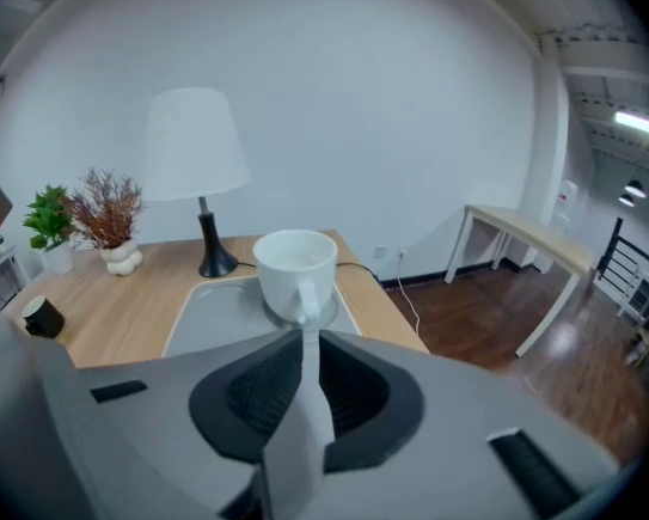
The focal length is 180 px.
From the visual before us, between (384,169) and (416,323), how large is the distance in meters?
0.983

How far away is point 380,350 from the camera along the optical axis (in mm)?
83

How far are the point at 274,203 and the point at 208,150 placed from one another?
0.754 meters

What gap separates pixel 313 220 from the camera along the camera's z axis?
3.374 feet

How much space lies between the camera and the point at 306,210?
3.251ft

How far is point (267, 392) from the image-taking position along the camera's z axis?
74 mm

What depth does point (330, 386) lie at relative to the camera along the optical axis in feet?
0.316

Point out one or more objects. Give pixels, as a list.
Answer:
- grey tray (203, 317)
- dark cup (42, 317)
- white cup (294, 262)

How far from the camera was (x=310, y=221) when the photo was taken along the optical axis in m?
1.028

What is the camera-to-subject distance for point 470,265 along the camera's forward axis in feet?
4.744

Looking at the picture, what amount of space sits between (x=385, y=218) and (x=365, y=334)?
95.1 cm

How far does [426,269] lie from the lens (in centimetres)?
138.6

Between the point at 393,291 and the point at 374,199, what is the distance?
0.732 m

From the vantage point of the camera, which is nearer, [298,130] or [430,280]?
[298,130]

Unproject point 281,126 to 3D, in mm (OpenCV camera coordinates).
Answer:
(-203, -661, 732)

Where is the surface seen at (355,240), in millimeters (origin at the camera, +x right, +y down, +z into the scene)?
(200, -120, 1145)

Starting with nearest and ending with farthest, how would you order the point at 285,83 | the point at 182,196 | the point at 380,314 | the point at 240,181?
the point at 182,196, the point at 240,181, the point at 380,314, the point at 285,83

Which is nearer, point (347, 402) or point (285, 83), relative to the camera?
point (347, 402)
